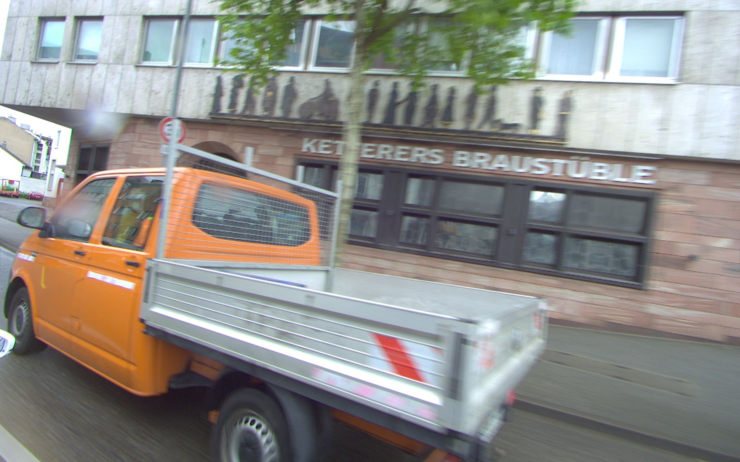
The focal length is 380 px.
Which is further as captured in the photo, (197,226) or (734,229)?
(734,229)

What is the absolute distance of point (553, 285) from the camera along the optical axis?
9.18m

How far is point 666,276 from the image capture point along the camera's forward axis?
8.56m

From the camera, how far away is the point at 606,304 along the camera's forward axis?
29.0 ft

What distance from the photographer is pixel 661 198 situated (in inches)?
343

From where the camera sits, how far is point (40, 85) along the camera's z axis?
44.1ft

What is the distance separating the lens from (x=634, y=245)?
29.5 ft

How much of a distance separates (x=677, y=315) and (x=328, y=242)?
29.1 ft

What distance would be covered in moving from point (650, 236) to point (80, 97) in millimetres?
17455

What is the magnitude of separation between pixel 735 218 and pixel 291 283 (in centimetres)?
1003

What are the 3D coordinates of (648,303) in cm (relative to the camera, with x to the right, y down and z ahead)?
(630, 137, 865)

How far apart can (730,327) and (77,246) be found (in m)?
11.6

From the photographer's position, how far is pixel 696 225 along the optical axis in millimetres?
8495

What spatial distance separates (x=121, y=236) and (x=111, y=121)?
546 inches

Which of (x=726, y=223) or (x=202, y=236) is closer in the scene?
(x=202, y=236)

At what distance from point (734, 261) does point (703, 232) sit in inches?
32.3

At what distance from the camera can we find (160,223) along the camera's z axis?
3292 mm

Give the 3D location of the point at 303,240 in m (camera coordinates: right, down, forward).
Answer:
(-0.58, -0.01, 3.26)

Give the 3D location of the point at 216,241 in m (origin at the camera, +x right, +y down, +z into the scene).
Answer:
(-1.06, 0.01, 2.60)

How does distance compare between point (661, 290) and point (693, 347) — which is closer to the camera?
point (693, 347)

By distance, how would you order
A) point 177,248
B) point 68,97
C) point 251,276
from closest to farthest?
point 177,248 < point 251,276 < point 68,97

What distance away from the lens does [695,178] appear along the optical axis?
28.0 feet

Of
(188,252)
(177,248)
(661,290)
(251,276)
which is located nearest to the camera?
(188,252)
